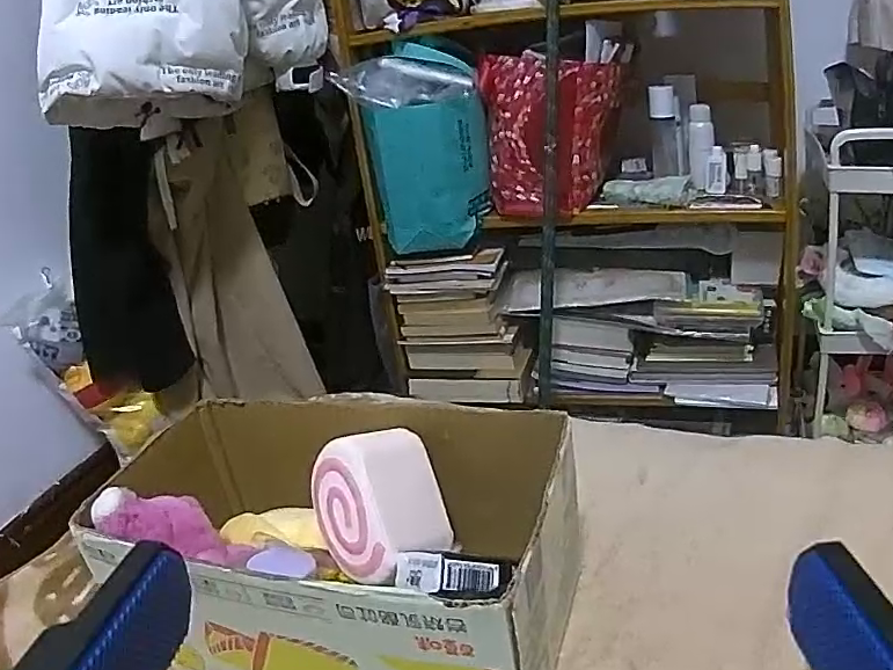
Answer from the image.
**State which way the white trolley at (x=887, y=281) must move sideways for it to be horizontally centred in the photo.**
left

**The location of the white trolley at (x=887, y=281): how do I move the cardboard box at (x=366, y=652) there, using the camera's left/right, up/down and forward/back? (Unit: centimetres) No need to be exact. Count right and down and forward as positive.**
(60, -22, 60)

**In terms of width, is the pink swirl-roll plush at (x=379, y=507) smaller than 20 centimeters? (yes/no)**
yes

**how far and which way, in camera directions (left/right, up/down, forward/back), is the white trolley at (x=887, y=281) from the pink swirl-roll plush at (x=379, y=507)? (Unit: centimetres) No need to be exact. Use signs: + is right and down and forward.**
(61, -17, 53)

